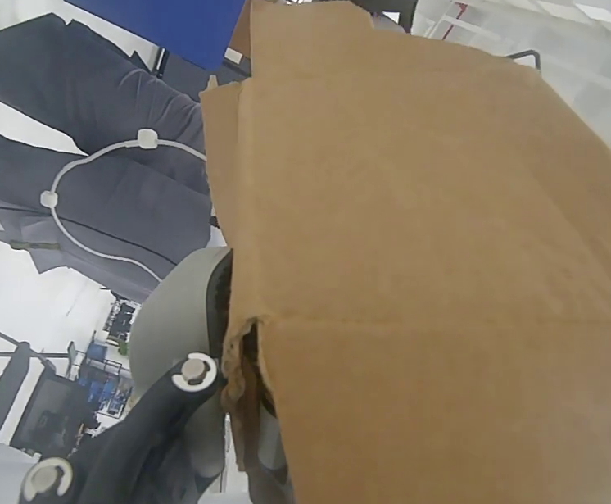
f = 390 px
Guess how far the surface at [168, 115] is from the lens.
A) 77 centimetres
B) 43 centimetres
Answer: A
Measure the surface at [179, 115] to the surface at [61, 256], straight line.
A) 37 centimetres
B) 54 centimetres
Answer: A
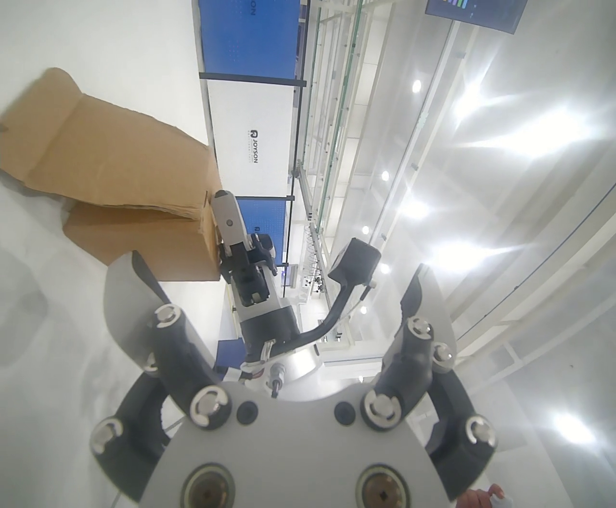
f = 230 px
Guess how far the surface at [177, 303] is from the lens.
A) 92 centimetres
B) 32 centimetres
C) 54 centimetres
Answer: B
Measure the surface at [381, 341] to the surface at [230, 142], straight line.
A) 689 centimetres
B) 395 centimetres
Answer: A
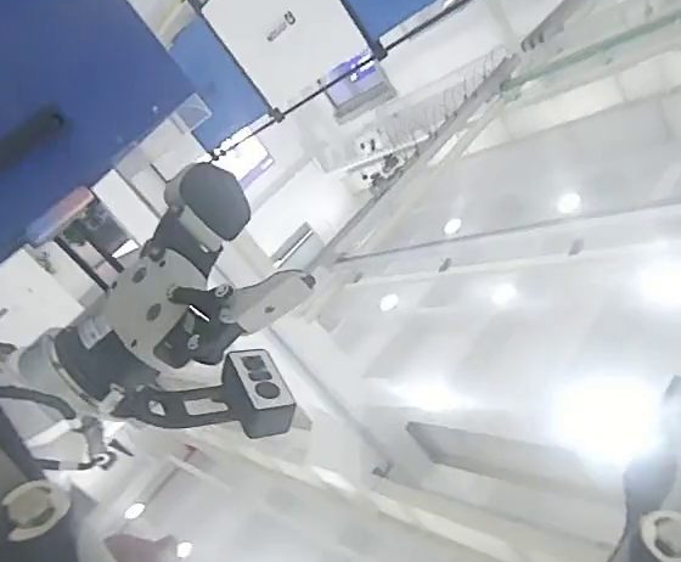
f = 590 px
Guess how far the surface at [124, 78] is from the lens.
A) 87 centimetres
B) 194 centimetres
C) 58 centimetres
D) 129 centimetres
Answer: C
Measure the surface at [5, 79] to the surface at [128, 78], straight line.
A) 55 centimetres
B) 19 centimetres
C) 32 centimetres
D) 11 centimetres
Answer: D
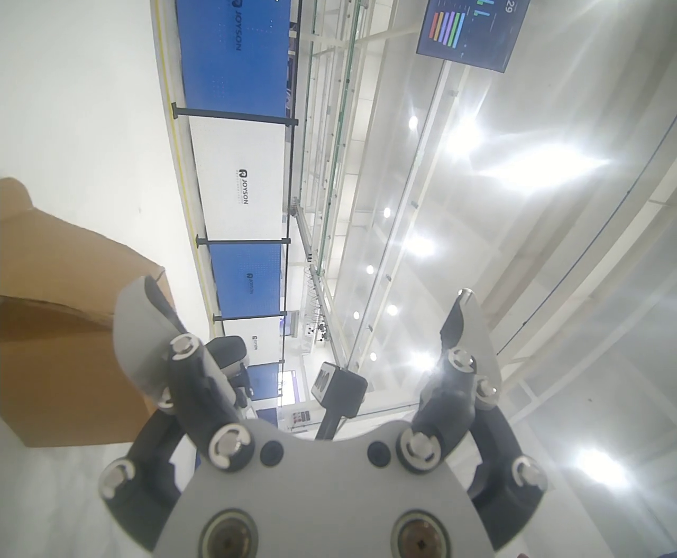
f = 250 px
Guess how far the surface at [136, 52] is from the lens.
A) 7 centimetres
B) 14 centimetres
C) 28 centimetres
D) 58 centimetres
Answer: C
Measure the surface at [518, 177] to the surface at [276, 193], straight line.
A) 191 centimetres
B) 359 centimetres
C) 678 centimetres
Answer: B
